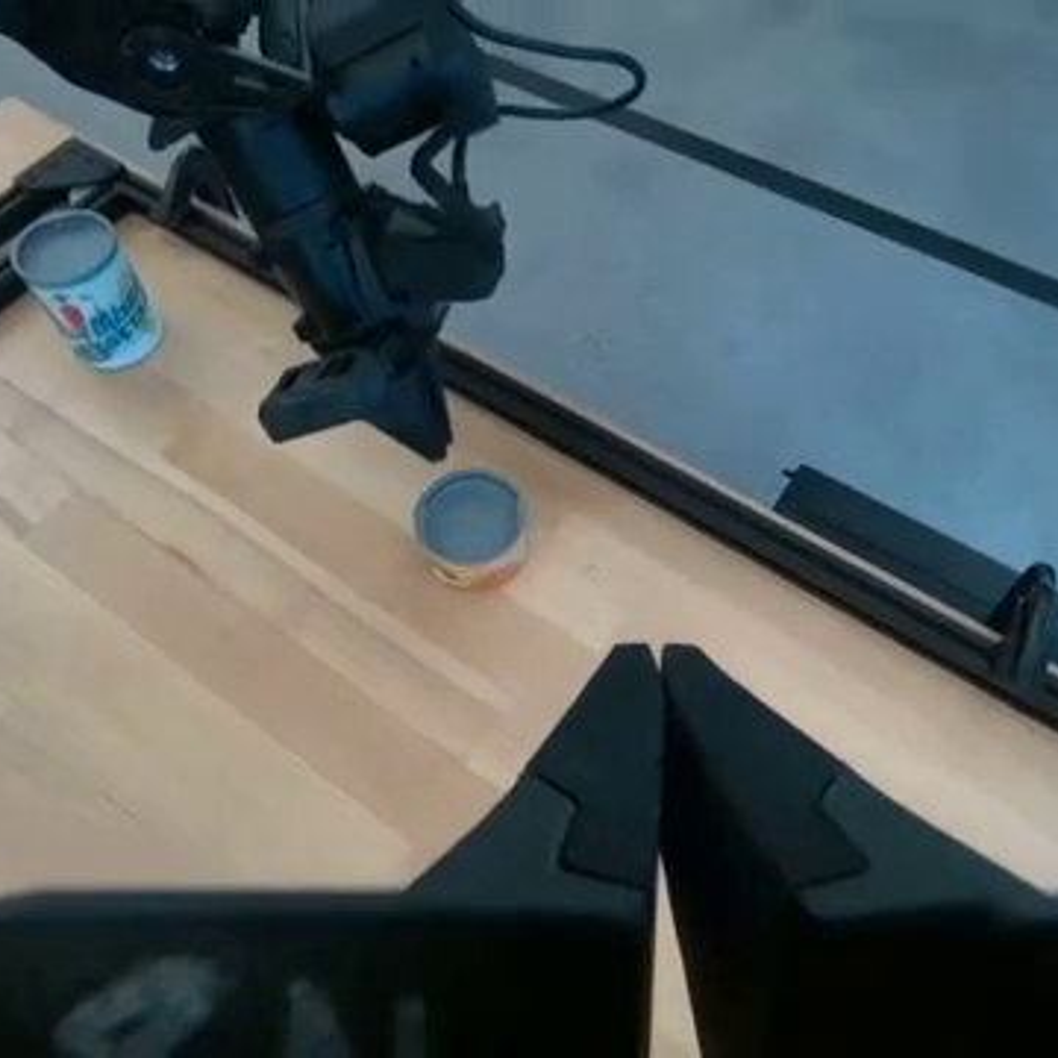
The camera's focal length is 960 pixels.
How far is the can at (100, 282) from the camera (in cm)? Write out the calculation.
Physical size ≈ 6.1 cm
Edges: (51, 318), (130, 261)
Size in pixels = sqrt((130 - 51)^2 + (318 - 261)^2) = 97 px
Depth = focal length * physical size / size in pixels = 960 * 6.1 / 97 = 60.4 cm
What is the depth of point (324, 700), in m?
0.529
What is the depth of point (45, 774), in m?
0.512
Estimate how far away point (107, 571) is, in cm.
57.3
